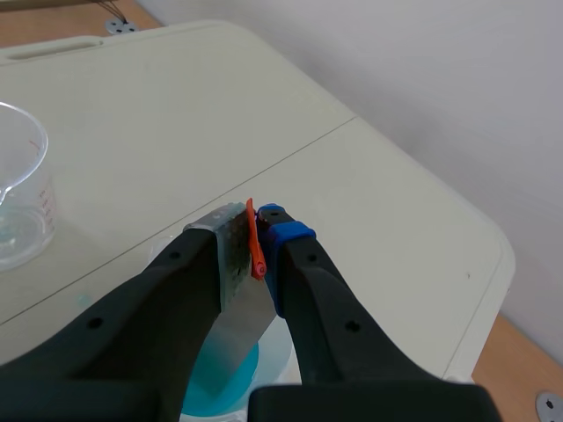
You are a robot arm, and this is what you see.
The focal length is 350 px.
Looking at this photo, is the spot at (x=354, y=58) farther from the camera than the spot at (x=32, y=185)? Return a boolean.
true
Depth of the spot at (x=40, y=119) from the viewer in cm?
32.2 centimetres
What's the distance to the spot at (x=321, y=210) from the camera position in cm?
35.8 centimetres
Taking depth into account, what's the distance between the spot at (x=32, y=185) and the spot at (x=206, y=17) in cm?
70.9 centimetres
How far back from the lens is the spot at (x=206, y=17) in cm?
76.8 centimetres
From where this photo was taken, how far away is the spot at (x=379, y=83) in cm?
59.1 centimetres
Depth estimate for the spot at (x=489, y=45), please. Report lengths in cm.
46.5 centimetres
